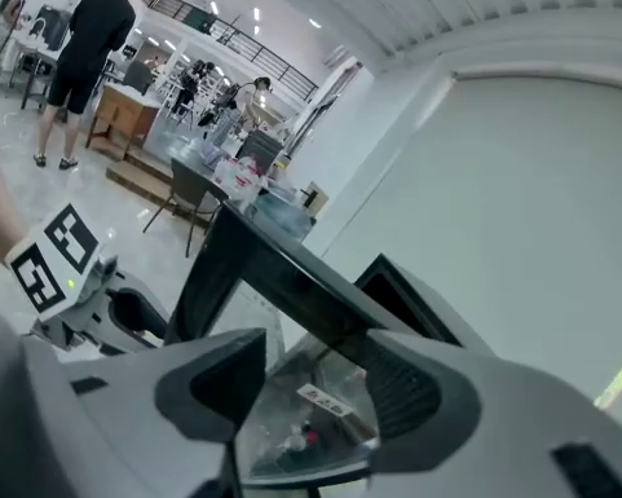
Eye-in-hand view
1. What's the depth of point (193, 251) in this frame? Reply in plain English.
The z-distance from the camera to point (193, 251) is 1.54 m.
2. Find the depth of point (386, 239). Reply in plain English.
The distance between the camera and point (386, 239) comes out to 1.21 m.
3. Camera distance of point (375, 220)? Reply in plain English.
Point (375, 220) is at a depth of 1.35 m.
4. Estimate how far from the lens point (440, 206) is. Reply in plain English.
The distance from the camera to point (440, 206) is 0.95 m.
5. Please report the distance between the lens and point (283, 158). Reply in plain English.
From where the picture was taken, point (283, 158) is about 3.74 m away.
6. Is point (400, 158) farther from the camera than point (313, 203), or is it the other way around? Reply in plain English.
Of point (400, 158) and point (313, 203), the more distant from the viewpoint is point (313, 203).
